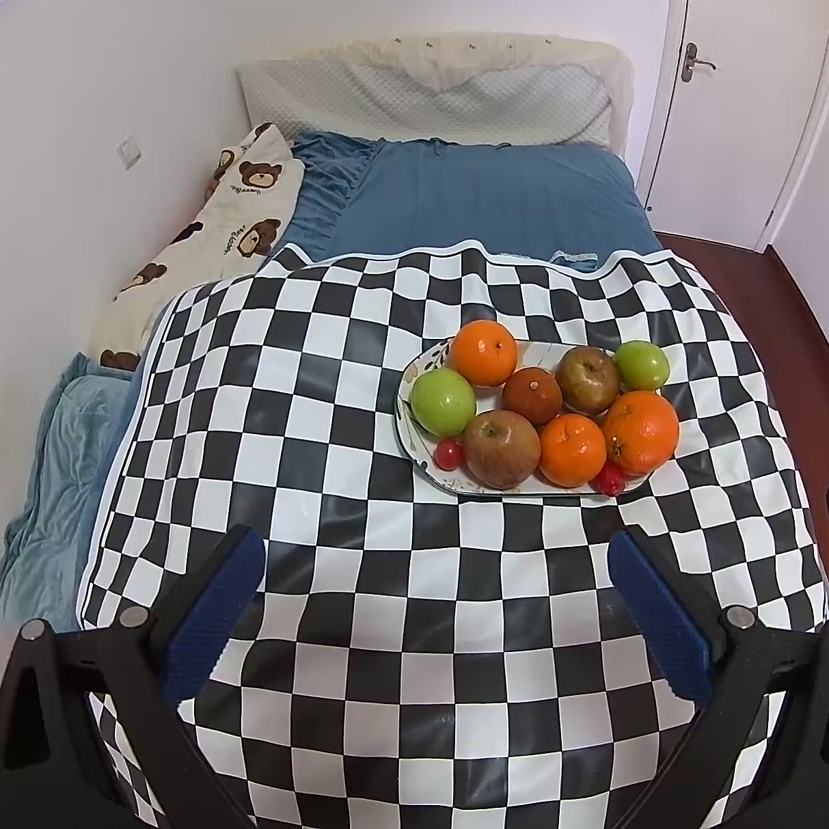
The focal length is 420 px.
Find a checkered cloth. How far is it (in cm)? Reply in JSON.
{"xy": [437, 657], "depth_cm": 27.1}
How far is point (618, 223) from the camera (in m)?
1.081
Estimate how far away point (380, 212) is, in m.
1.165
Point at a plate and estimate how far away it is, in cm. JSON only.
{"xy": [417, 445], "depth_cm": 37.2}
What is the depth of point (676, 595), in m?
0.073
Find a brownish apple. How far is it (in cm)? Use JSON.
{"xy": [501, 445], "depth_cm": 32.4}
